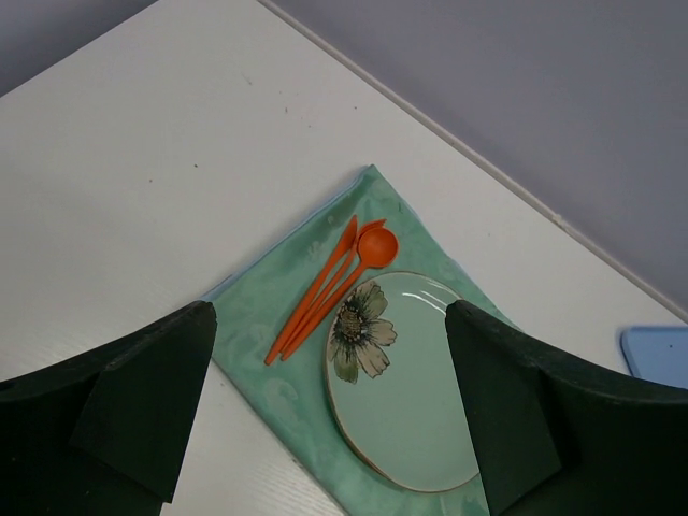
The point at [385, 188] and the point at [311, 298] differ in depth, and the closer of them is the point at [311, 298].
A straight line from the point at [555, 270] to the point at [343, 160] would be three hundred twenty-six millimetres long.
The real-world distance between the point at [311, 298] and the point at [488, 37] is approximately three hundred seventy-six millimetres.
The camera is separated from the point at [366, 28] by five hundred forty millimetres.
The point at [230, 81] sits four hundred fifty-four millimetres from the camera.
